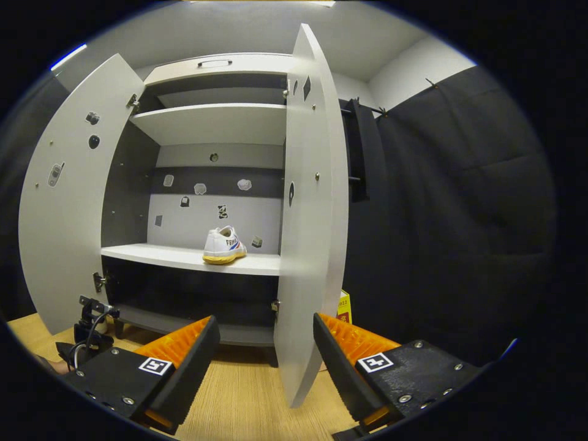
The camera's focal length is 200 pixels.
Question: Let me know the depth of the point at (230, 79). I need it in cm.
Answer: 43.8cm.

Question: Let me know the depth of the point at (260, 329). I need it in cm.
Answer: 42.3cm.

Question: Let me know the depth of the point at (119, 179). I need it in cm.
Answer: 38.1cm.

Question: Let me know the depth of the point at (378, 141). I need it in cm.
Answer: 93.7cm.

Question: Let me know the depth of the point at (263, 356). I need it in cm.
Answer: 42.9cm.

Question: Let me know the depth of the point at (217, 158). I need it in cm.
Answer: 66.9cm.

